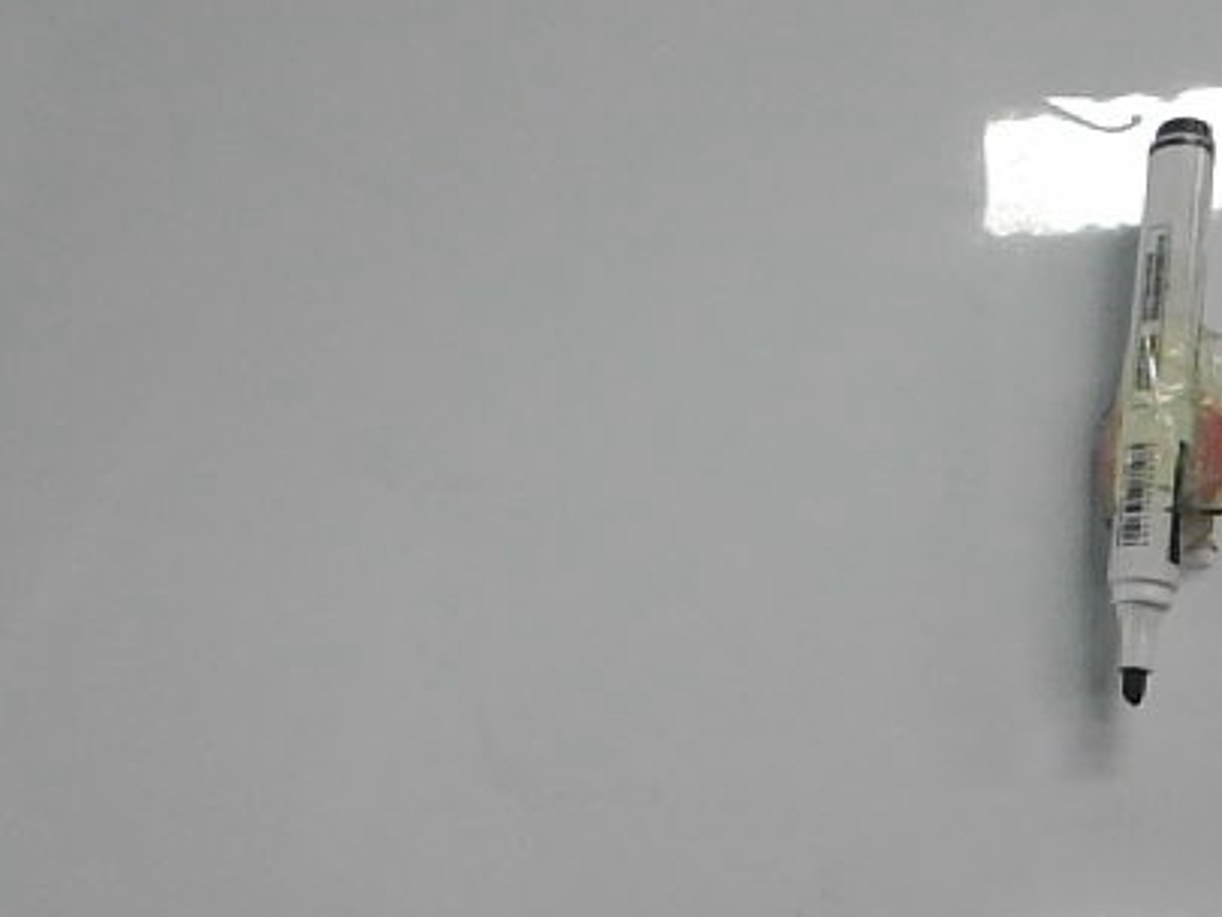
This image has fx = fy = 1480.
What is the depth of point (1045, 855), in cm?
32.4
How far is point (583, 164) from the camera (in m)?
0.385
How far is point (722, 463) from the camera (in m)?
0.357
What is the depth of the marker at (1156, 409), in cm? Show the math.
Actual size ≈ 13.8 cm
Edge pixels: (1139, 701), (1175, 117)
Size in pixels = sqrt((1175 - 1139)^2 + (701 - 117)^2) = 585 px
Distance = focal length * actual size / size in pixels = 1480 * 13.8 / 585 = 34.9 cm
